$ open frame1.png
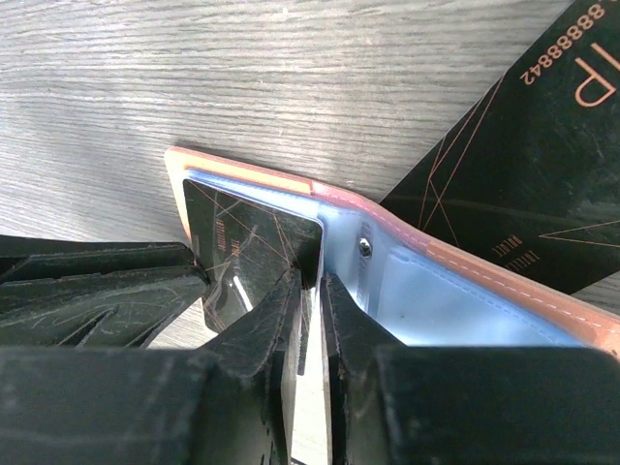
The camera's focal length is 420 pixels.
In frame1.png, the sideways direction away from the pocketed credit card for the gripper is left.
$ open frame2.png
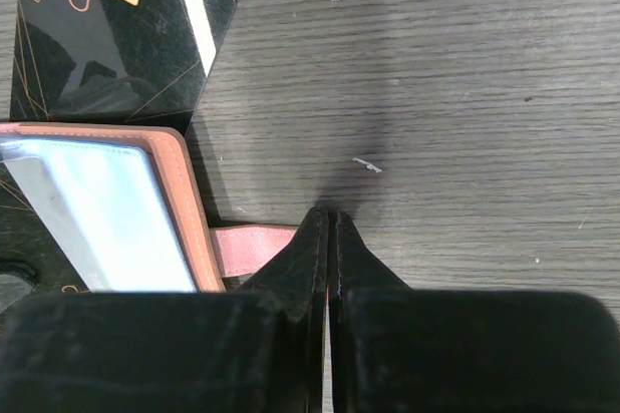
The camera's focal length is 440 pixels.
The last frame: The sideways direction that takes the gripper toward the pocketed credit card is left.
